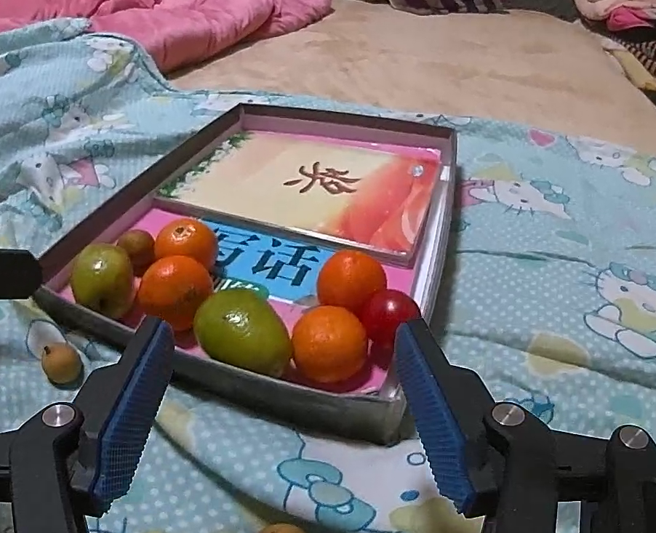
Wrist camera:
Between the blue book at (270,262) and the surface at (447,30), which is at greater depth?
Answer: surface at (447,30)
Between the surface at (399,225) and the surface at (565,30), which is at greater depth?
Answer: surface at (565,30)
Between the surface at (153,46) and the surface at (107,155), which is at greater depth?
Answer: surface at (153,46)
Between the surface at (30,241) and the surface at (540,147), which is at greater depth?
Answer: surface at (540,147)
distance the surface at (565,30) and the surface at (540,147)
In inches, please.
Answer: 42.5
